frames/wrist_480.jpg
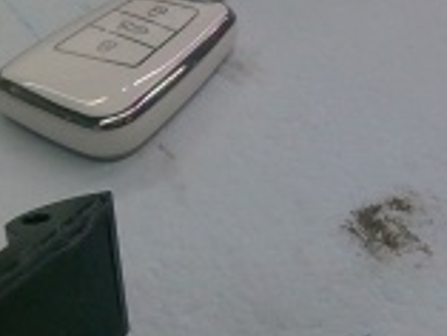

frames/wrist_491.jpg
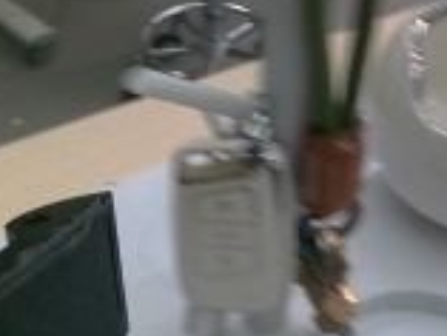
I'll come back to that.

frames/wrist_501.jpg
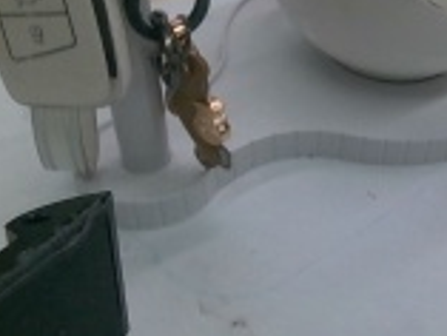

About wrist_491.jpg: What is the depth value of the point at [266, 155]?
It's roughly 19 centimetres from the lens.
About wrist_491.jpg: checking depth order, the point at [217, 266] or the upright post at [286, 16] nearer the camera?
The upright post at [286, 16] is closest.
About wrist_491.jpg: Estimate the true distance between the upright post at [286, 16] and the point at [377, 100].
Roughly 15 centimetres.
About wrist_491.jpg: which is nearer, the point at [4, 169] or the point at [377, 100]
The point at [377, 100] is closer to the camera.
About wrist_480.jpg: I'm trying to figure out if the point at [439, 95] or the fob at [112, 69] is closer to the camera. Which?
That would be the fob at [112, 69].
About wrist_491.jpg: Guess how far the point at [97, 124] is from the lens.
Its depth is about 44 centimetres.
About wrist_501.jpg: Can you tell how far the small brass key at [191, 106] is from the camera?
Roughly 24 centimetres from the viewpoint.
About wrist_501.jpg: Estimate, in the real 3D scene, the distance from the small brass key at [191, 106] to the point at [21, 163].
The distance is about 10 centimetres.
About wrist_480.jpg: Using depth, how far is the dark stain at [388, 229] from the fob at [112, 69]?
It comes to 9 centimetres.
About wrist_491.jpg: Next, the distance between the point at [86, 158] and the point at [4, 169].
The distance is about 5 centimetres.
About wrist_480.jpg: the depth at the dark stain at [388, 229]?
17 centimetres from the camera.
